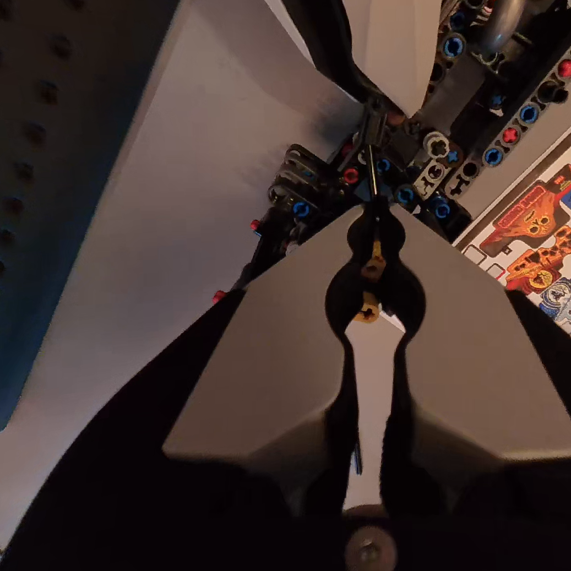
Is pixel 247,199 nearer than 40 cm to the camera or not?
yes
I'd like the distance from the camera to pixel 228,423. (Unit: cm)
7.3 cm
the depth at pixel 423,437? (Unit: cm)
7.0 cm
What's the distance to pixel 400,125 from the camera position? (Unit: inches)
5.2 in
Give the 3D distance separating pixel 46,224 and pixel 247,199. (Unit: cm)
10.0 cm
